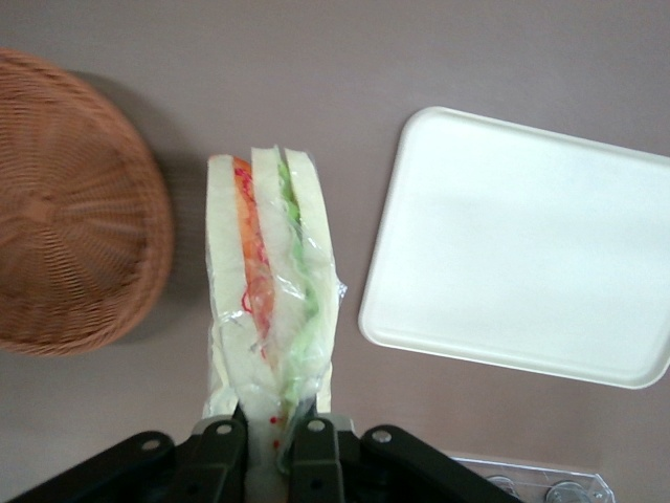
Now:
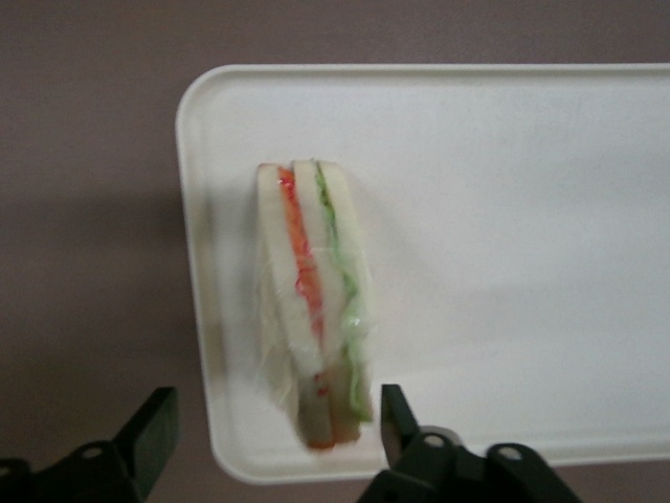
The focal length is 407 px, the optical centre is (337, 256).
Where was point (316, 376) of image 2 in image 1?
moved
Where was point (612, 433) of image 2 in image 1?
[591, 370]
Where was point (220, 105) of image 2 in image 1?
[432, 126]
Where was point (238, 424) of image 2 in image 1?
[378, 311]
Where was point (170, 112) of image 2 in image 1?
[403, 123]
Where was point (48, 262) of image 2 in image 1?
hidden
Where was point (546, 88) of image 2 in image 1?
[610, 159]
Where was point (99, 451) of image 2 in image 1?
on the gripper
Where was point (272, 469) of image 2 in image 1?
[389, 343]
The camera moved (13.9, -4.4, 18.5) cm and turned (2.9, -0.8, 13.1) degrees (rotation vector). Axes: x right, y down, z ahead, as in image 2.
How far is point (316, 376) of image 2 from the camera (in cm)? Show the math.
Same point in image 1: it moved, so can't triangulate
Depth ≈ 17.0 cm
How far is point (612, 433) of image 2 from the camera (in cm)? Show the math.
Same point in image 1: (591, 370)
Lens distortion: small
Without the rotation = (591, 370) rotated by (-2.9, 0.8, -13.1) degrees = (624, 331)
Parallax in y = 331 − 433 = -102 px
Pixels from centre = 331 − 256 = 75 px
Depth = (focal length × move down − pixels from centre × move ahead) / parallax = (407 × (-4.4) − 75 × 18.5) / (-102) = (-1790.8 − 1387.5) / (-102) = -3178.3 / (-102) = 31.2 cm
